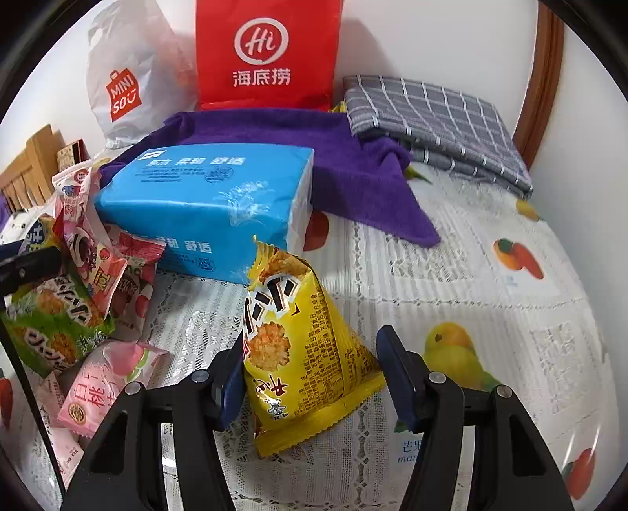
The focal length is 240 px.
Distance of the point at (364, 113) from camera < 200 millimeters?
No
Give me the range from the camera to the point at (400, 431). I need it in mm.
Around 94 millimeters
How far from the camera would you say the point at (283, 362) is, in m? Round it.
Around 0.08 meters
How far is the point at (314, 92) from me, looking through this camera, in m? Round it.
Around 0.30 meters
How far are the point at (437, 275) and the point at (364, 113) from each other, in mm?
Around 227 millimeters
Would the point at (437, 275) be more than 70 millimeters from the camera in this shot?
Yes
